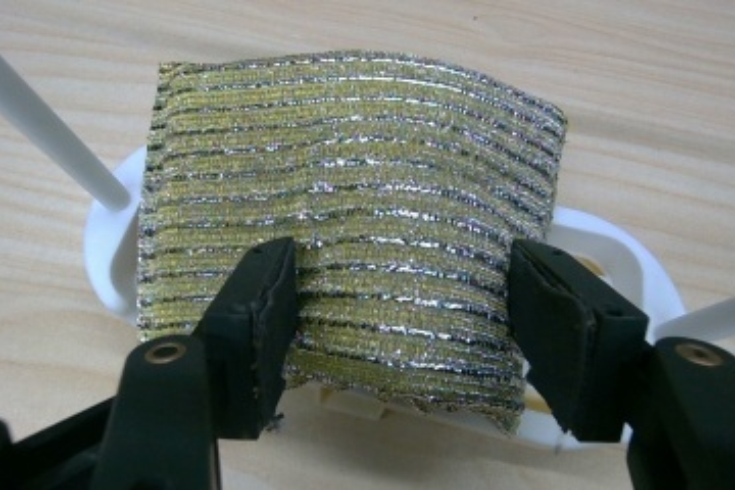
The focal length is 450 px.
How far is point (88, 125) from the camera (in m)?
0.171
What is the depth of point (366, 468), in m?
0.127
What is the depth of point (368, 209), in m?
0.090
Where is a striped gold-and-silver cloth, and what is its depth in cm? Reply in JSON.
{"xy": [350, 205], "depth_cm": 9.1}
